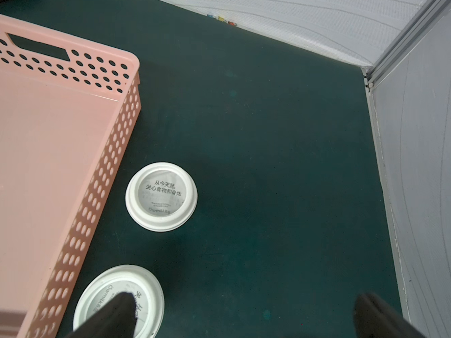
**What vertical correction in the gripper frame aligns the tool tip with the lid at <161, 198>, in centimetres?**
down 4.4

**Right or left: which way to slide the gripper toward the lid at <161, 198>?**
left

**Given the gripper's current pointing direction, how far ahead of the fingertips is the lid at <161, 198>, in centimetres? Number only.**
15.3

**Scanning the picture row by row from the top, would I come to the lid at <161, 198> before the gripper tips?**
yes

